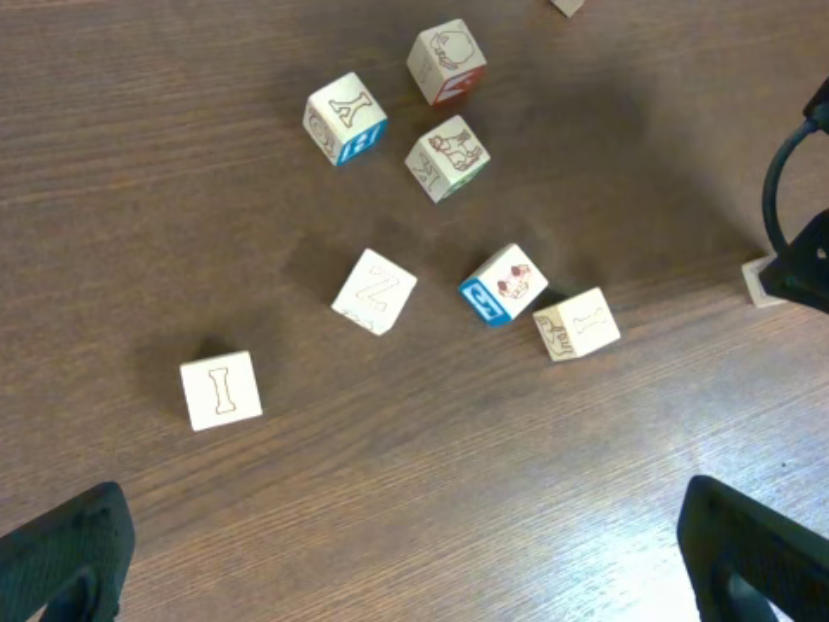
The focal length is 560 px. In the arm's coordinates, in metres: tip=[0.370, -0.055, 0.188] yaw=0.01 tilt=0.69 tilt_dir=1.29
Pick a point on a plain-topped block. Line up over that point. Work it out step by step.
Plain-topped block: pixel (577, 327)
Spot straight below the gripper: (313, 455)
Gap right in the image ≈ 0.135 m
Gap up in the image ≈ 0.068 m
Image right, in the arm's axes = (cos(yaw), sin(yaw)) = (cos(0.01), sin(0.01)) = (1.000, 0.010)
Image up, in the arm's axes = (-sin(yaw), cos(yaw)) = (-0.010, 1.000)
Move = gap right · image right + gap up · image up = 0.135 · (1.000, 0.010) + 0.068 · (-0.010, 1.000) = (0.134, 0.069) m
Goal = tip + move = (0.370, -0.055) + (0.134, 0.069) = (0.504, 0.014) m
Distance to move = √(0.134² + 0.069²) = 0.151 m
Lined up before moving (within 0.02 m)? 0.151 ≥ 0.02, so no
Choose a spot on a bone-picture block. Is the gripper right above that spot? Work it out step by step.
Bone-picture block: pixel (448, 158)
Spot straight below the gripper: (313, 455)
Gap right in the image ≈ 0.062 m
Gap up in the image ≈ 0.154 m
Image right, in the arm's axes = (cos(yaw), sin(yaw)) = (cos(0.01), sin(0.01)) = (1.000, 0.010)
Image up, in the arm's axes = (-sin(yaw), cos(yaw)) = (-0.010, 1.000)
Move = gap right · image right + gap up · image up = 0.062 · (1.000, 0.010) + 0.154 · (-0.010, 1.000) = (0.060, 0.155) m
Goal = tip + move = (0.370, -0.055) + (0.060, 0.155) = (0.430, 0.100) m
Distance to move = √(0.060² + 0.155²) = 0.166 m
Lined up (within 0.02 m)? 0.166 ≥ 0.02, so no
